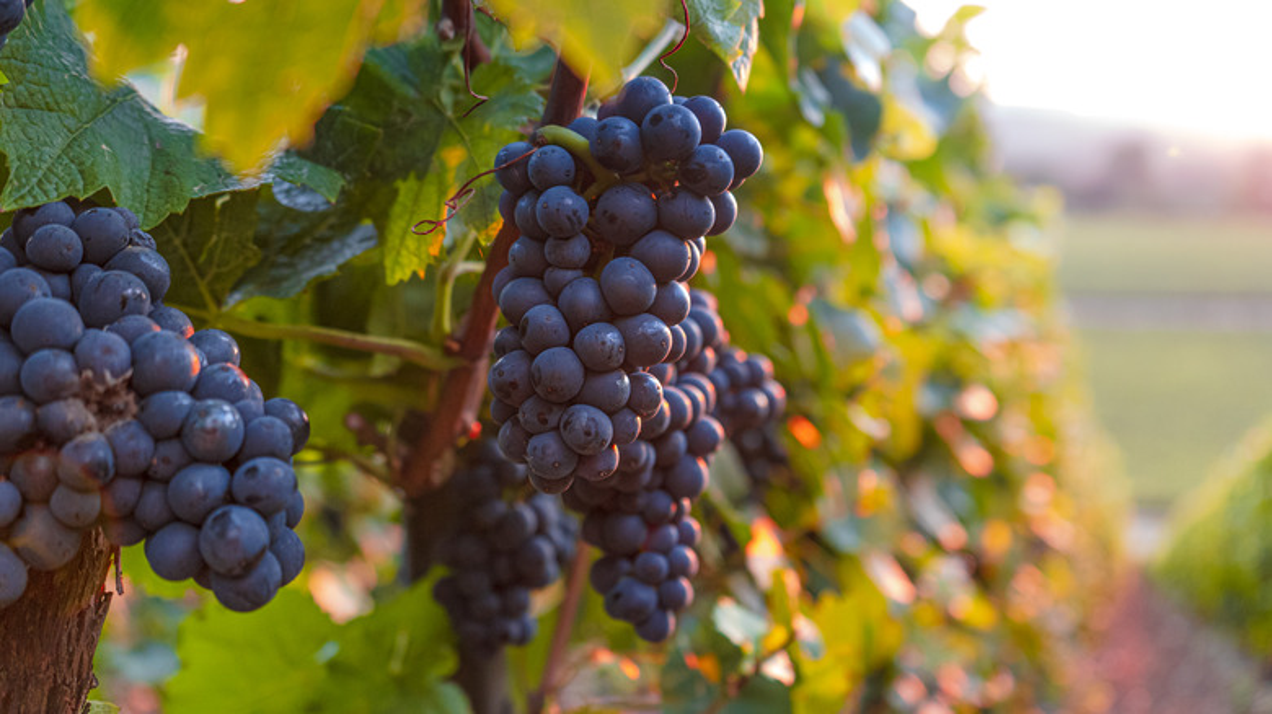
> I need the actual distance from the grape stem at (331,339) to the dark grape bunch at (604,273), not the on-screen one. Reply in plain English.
Approximately 13.1 centimeters.
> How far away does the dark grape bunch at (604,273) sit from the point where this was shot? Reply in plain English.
It's about 36.3 centimeters away.
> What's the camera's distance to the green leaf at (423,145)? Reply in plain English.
45.3 centimeters or so.
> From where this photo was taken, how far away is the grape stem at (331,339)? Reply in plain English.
Estimated at 45.5 centimeters.
